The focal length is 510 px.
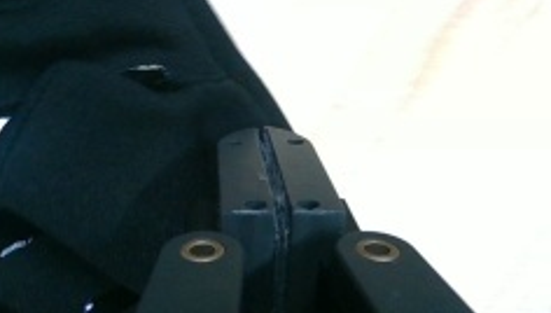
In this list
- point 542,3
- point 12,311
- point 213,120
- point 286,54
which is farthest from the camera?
point 542,3

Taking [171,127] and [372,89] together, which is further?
[372,89]

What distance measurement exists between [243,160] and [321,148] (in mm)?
32

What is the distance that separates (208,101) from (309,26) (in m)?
0.042

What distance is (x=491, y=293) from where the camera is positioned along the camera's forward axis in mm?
127

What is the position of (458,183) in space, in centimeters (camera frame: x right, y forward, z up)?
(4.6, 13.3, -0.7)

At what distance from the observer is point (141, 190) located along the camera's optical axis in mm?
95

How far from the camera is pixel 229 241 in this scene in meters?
0.078

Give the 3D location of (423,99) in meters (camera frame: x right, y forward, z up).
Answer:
(0.038, 0.138, 0.015)

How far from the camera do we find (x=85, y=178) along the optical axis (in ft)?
0.303

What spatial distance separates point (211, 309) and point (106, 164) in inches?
1.73

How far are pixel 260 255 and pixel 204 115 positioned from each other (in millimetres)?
34

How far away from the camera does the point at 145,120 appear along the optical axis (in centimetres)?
10.0

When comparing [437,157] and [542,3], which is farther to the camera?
[542,3]

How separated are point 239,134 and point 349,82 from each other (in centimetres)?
3.9

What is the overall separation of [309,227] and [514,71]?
3.83 inches

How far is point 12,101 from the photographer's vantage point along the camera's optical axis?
0.093 m

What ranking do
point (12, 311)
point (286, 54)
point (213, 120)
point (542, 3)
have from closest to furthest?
point (12, 311) → point (213, 120) → point (286, 54) → point (542, 3)

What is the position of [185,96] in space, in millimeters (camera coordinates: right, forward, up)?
(-19, 104, 12)

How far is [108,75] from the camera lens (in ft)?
0.330

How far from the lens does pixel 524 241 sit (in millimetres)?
134

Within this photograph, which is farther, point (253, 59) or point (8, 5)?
point (253, 59)

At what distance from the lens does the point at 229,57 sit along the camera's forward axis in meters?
0.112
